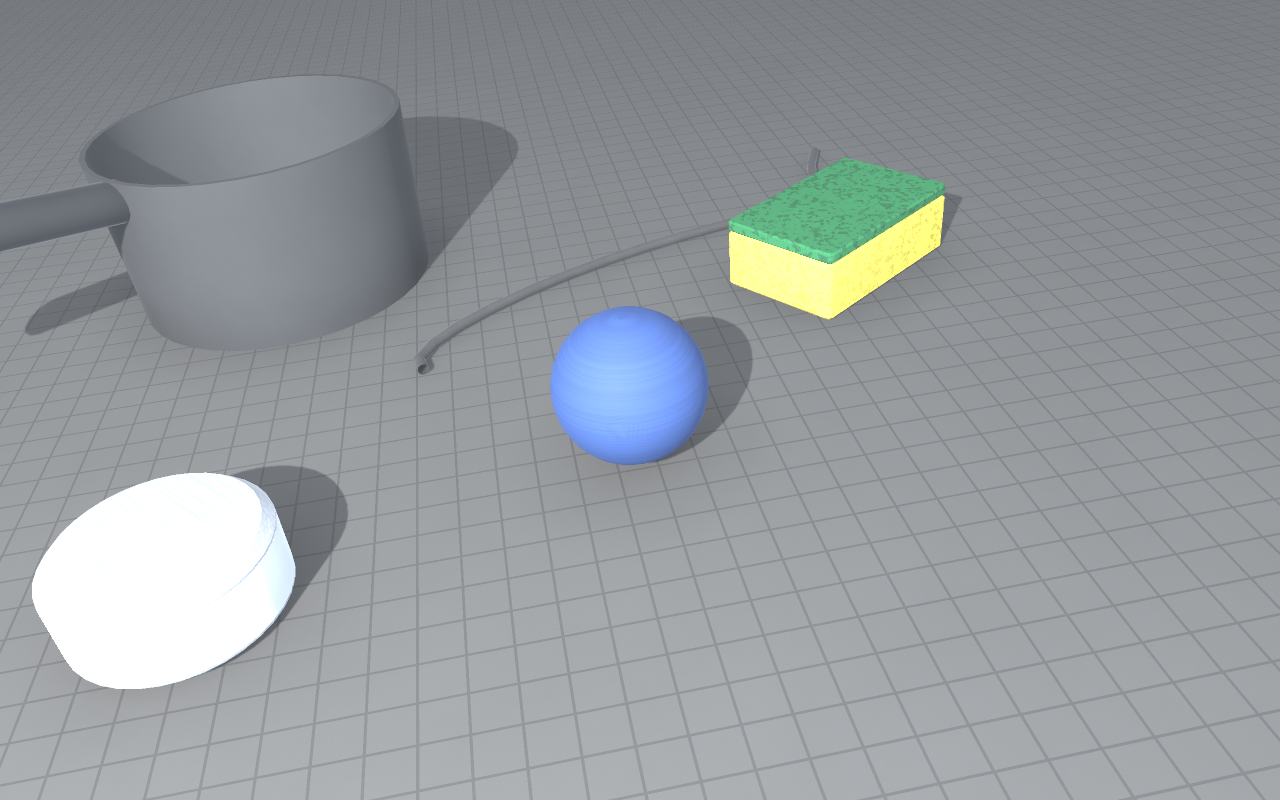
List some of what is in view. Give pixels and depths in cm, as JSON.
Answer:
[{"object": "pot", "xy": [254, 229], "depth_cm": 51.3}]

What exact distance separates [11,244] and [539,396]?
0.251 meters

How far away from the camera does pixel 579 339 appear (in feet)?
1.362

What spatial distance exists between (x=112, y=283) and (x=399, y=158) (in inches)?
8.35

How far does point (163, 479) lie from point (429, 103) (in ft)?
1.777

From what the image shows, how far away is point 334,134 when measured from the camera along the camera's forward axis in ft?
2.130

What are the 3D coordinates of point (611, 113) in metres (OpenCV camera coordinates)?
(-0.022, -0.225, 0.811)

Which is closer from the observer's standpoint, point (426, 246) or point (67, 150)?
point (426, 246)

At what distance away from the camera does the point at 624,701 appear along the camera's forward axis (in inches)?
13.44

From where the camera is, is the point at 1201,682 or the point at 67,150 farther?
the point at 67,150

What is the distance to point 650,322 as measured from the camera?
1.360ft

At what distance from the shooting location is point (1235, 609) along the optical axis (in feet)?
1.155

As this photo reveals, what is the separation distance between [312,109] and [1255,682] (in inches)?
22.70

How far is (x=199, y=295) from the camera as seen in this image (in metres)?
0.534

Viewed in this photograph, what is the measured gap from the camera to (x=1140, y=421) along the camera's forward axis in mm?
440

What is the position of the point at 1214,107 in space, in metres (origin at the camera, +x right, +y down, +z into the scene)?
(0.401, -0.204, 0.720)

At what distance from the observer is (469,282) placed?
595mm

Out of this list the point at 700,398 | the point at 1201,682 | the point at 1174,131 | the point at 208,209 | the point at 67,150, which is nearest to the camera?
the point at 1201,682
